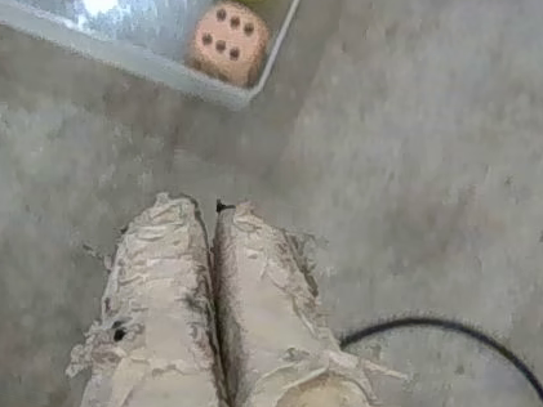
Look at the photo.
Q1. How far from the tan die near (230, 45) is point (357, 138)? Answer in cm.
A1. 12 centimeters

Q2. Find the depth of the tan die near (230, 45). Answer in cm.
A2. 60 centimeters

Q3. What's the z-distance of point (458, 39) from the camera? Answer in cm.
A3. 68 centimeters

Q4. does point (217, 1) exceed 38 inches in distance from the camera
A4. no

